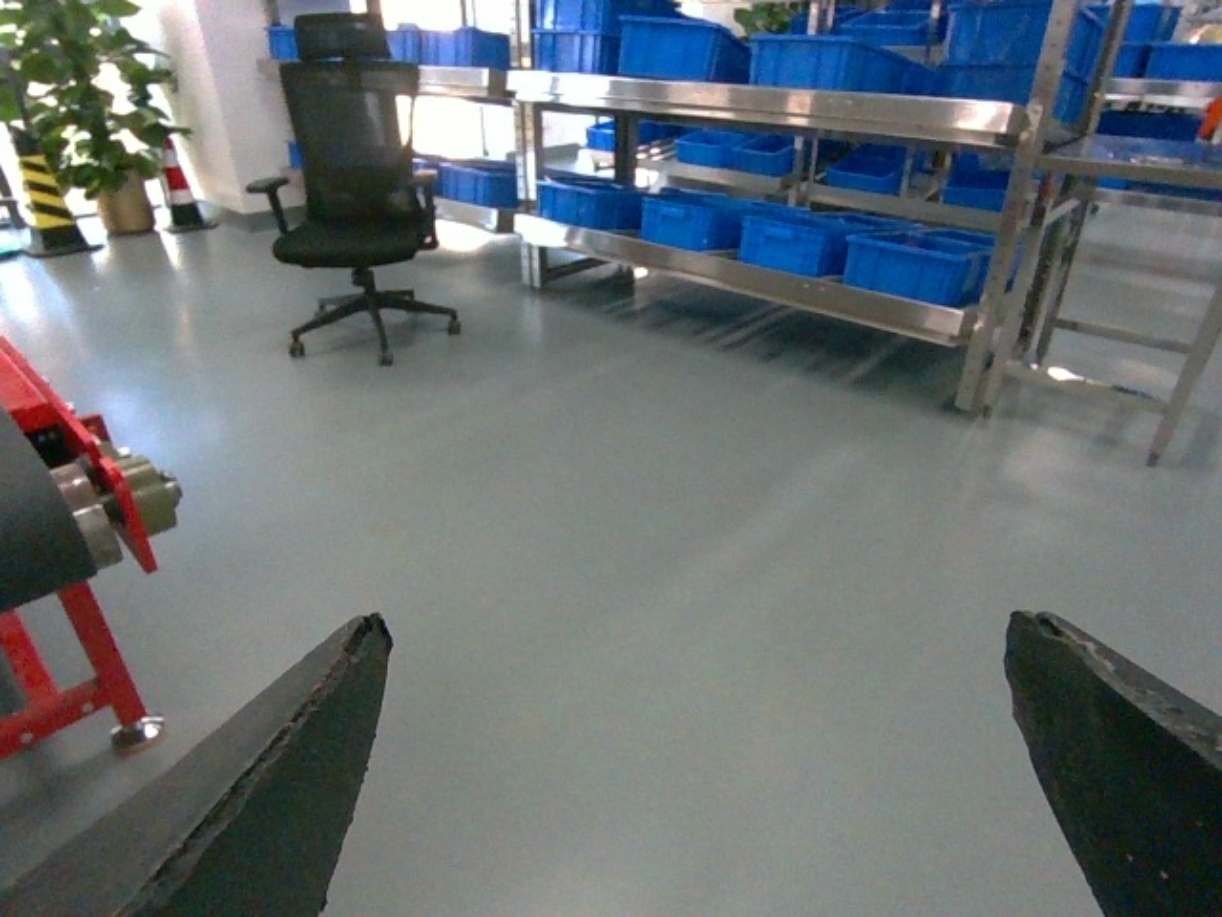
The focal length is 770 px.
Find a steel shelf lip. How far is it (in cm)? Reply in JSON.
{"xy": [944, 325], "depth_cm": 225.0}
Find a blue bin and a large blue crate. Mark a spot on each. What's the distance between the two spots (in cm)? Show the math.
Blue bin: at (940, 266), depth ≈ 222.3 cm
Large blue crate: at (659, 48), depth ≈ 249.7 cm
Offset in the image plane ≈ 112.1 cm
Depth offset = 249.7 − 222.3 = 27.4 cm
Straight-line distance = √(offset in the image plane² + depth offset²) = √(112.1² + 27.4²) = 115.4 cm
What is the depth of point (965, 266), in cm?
223.0
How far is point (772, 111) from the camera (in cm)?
232.0
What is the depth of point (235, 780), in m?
0.069
